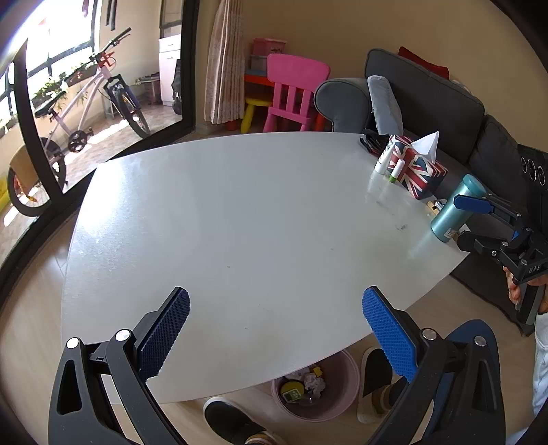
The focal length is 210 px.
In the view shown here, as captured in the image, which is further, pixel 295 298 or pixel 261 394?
pixel 261 394

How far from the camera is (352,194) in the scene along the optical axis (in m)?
0.421

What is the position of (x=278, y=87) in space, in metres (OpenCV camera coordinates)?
(0.009, -0.859, 1.036)

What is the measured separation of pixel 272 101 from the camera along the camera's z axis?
1220mm

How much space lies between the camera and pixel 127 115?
0.986 m

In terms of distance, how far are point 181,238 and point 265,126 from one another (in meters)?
1.194

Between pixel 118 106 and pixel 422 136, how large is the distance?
1.946 metres

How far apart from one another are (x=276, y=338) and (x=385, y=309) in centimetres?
17.7

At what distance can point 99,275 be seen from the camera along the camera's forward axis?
231 mm

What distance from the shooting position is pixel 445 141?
2.811 feet

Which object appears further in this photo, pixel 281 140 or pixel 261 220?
pixel 281 140

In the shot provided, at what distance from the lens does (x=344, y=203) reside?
1.305 ft

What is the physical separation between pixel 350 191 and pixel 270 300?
0.963 feet

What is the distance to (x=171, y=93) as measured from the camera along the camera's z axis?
161.1 centimetres

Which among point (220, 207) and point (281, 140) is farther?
point (281, 140)

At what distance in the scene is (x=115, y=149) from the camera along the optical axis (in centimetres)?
118.2

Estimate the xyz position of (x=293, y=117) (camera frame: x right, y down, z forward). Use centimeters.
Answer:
(9.6, -69.0, 113.5)

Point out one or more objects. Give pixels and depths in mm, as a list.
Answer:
- grey sofa [428,92]: 743 mm
- pinkish trash bin [346,387]: 412 mm
- pink chair [291,92]: 1030 mm
- white table [240,223]: 332 mm
